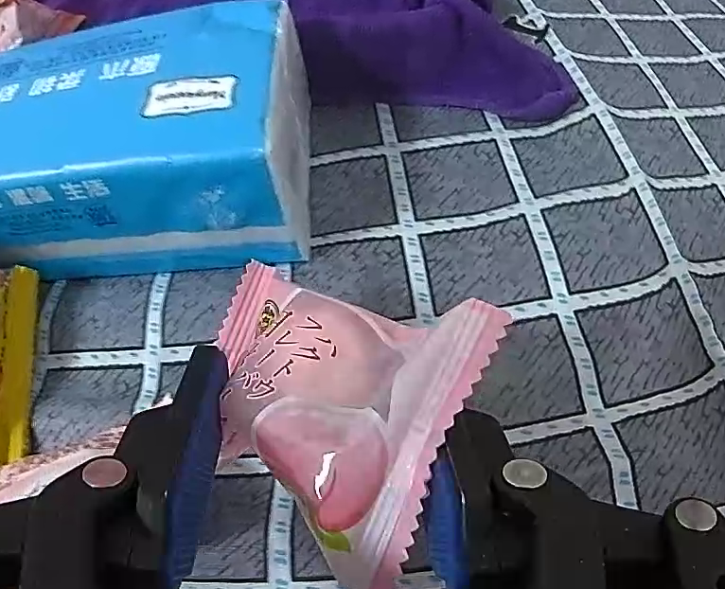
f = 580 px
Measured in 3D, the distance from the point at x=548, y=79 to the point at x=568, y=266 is 0.087 meters.
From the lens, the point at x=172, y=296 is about 0.187 meters away.
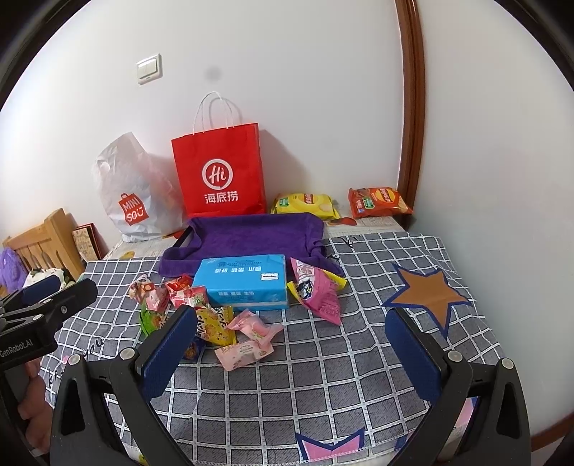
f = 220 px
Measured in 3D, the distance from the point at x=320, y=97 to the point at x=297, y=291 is 0.539 meters.
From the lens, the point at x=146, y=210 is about 0.517 meters away.
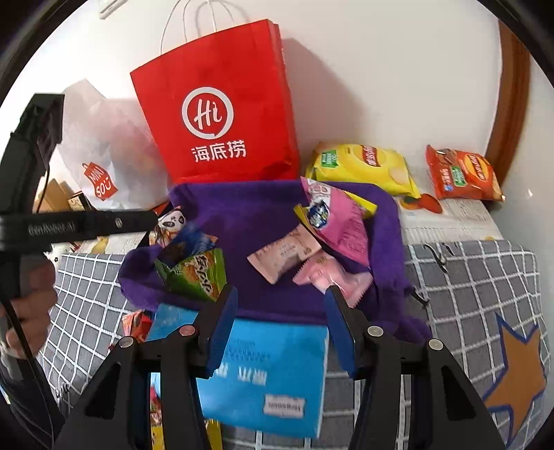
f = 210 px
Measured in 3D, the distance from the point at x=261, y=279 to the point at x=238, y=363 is 0.117 meters.
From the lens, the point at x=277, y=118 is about 0.253 meters away.
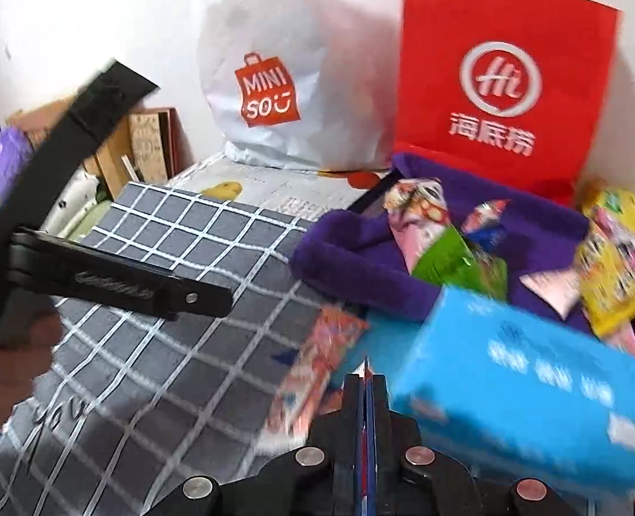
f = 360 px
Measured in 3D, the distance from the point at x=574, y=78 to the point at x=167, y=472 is 0.470 meters.
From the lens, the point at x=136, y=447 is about 0.186 meters away.
